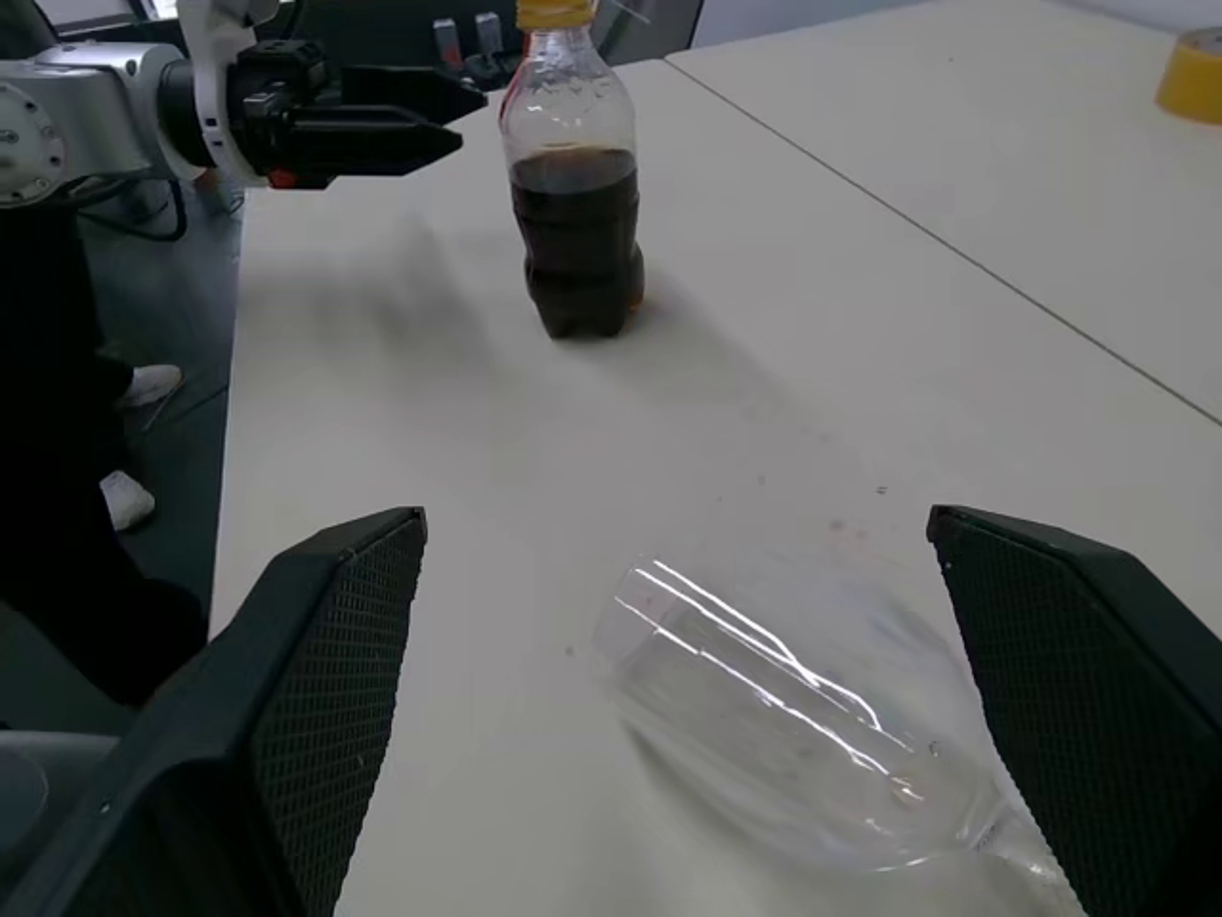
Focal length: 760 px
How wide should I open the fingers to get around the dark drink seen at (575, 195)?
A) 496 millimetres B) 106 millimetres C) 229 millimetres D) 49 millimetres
D
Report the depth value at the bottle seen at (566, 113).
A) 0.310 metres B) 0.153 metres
A
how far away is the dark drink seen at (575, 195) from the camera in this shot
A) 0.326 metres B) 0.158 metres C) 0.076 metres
A
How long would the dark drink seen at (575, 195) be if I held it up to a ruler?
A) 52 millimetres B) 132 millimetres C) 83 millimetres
C
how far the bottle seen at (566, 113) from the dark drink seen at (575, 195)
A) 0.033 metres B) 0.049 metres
A
